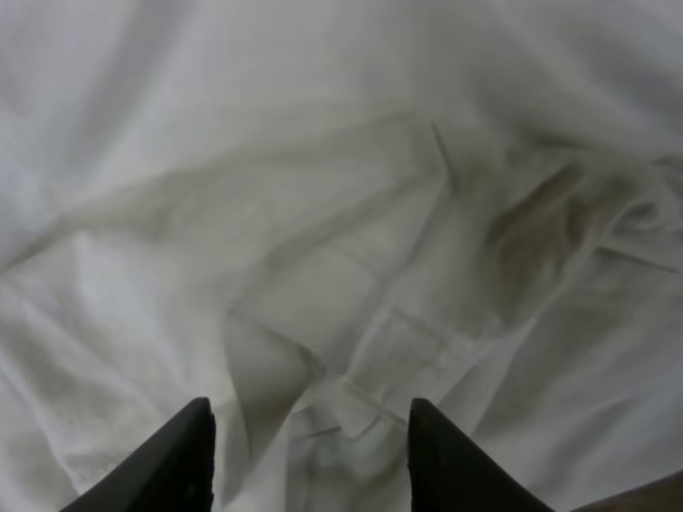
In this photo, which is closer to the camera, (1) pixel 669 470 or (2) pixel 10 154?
(2) pixel 10 154

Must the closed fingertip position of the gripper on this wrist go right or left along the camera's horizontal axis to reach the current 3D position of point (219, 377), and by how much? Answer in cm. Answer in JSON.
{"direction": "left", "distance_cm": 2.9}

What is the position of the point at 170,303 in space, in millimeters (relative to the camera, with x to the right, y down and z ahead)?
(-48, 13, 125)

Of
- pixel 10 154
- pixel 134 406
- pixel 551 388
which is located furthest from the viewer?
pixel 551 388

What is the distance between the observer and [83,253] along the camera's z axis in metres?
0.118

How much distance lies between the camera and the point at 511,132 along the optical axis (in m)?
0.129

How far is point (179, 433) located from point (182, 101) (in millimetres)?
79

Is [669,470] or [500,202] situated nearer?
[500,202]

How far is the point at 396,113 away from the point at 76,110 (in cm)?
8.0

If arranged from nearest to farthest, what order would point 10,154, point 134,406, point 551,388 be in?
point 10,154
point 134,406
point 551,388

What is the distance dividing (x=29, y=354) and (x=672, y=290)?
195mm

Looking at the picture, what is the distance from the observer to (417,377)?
14.5 cm

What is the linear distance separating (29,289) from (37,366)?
0.023 m

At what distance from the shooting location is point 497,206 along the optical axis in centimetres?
13.4

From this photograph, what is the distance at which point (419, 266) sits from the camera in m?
0.135

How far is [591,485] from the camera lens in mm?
169

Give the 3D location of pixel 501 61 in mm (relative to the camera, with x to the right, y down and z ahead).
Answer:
(42, -51, 124)

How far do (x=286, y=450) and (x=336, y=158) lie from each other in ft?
0.298

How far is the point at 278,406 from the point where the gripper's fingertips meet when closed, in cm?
4.8

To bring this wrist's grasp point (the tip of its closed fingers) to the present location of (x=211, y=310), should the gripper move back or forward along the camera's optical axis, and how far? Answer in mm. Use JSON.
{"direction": "forward", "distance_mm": 33}

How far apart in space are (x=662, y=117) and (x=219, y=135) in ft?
0.407

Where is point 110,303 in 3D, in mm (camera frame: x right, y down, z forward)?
(-63, 13, 122)

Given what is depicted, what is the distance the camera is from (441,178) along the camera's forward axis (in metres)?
0.129

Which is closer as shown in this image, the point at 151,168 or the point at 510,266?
the point at 151,168

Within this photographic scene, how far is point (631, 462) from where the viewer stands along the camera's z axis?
169mm

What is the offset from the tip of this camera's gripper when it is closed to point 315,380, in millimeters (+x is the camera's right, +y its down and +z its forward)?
(-2, 4, 44)

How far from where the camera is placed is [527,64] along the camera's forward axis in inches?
4.93
